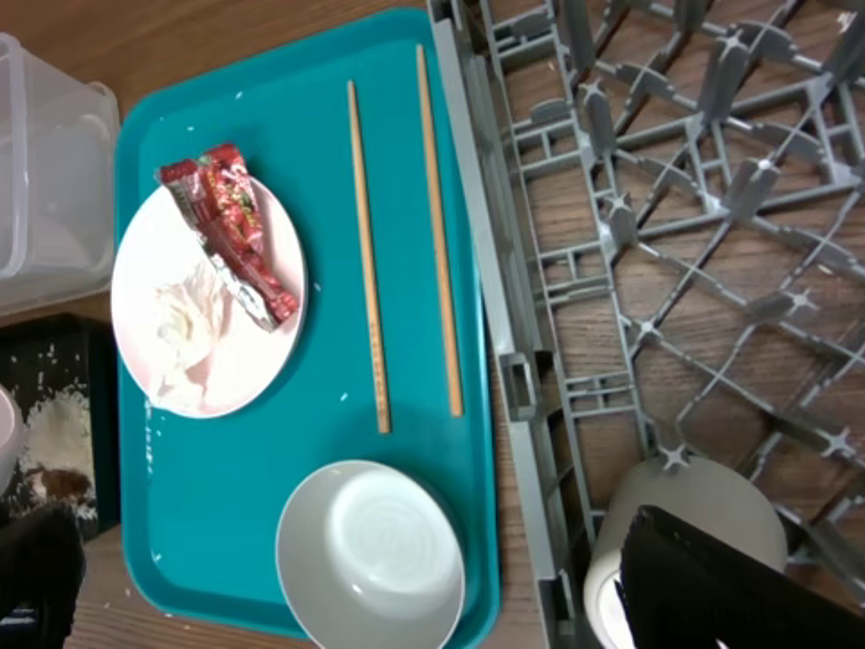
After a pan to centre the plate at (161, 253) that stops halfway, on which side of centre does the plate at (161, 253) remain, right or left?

left

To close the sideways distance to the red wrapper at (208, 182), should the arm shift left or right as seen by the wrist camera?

left

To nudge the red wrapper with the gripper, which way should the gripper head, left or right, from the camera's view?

left

